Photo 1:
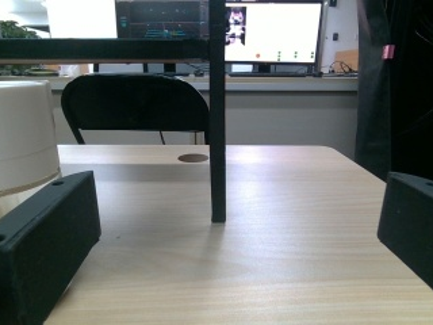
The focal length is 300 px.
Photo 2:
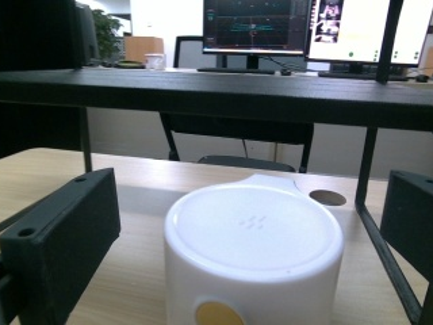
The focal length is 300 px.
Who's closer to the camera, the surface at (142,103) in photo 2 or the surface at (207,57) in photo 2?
The surface at (142,103) in photo 2.
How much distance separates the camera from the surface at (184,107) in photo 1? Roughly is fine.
33 inches.
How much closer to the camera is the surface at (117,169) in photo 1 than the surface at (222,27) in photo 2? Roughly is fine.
50 inches.
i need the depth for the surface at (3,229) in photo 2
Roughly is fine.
13 inches.
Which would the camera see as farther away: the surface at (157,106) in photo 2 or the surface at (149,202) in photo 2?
The surface at (149,202) in photo 2.
